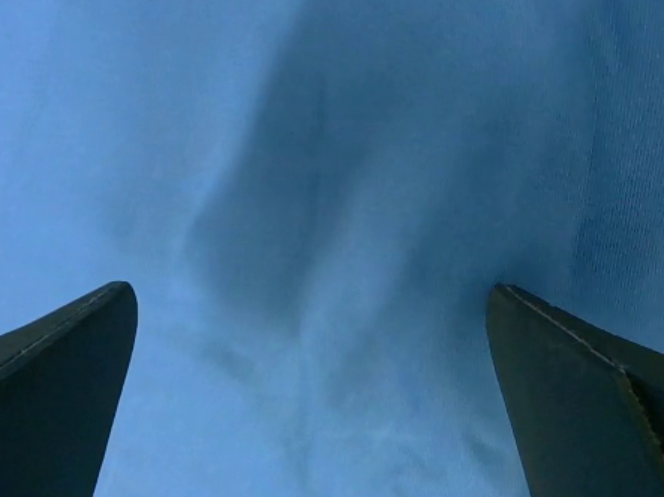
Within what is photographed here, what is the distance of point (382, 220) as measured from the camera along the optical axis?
0.510 ft

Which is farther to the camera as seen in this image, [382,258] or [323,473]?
[323,473]

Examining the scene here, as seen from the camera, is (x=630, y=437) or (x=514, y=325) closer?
(x=630, y=437)

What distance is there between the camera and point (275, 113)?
0.152 meters

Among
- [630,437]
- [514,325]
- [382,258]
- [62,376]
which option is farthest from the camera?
[382,258]

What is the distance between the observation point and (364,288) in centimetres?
16.2

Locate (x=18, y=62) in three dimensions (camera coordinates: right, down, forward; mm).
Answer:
(-91, -54, 164)

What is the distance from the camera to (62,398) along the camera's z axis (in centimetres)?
10.7

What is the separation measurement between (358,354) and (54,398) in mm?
86

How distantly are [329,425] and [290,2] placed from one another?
0.120m

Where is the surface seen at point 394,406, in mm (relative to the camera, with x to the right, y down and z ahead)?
(18, 45, 172)

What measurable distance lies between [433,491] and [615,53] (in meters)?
0.129

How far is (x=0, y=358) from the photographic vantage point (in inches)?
3.67

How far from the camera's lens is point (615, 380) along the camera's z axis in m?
0.087

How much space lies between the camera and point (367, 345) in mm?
168

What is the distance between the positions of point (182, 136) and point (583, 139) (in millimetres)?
103

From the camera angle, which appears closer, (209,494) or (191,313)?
(191,313)

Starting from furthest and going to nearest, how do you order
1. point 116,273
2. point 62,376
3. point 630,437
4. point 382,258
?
point 116,273, point 382,258, point 62,376, point 630,437

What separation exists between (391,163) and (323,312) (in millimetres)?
47

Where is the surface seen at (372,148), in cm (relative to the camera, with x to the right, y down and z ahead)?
(1.0, -2.5, 15.0)

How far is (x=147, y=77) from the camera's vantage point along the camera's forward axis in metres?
0.157

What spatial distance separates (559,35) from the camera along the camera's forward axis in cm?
13.2
